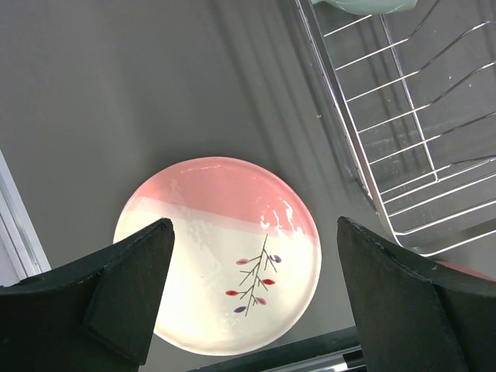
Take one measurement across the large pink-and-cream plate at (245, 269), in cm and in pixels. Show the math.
Actual size ≈ 20.9 cm
Edge pixels: (183, 162), (264, 345)
Size in pixels = √((264 − 183)² + (345 − 162)²) = 200 px
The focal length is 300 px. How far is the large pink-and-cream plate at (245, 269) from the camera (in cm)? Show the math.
Depth = focal length × actual size ÷ size in pixels = 300 × 20.9 ÷ 200 = 31.4 cm
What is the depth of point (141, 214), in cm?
30.3
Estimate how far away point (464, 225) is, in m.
0.306
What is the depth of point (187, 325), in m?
0.320
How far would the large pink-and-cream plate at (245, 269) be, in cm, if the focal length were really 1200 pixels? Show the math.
Depth = focal length × actual size ÷ size in pixels = 1200 × 20.9 ÷ 200 = 125.4 cm
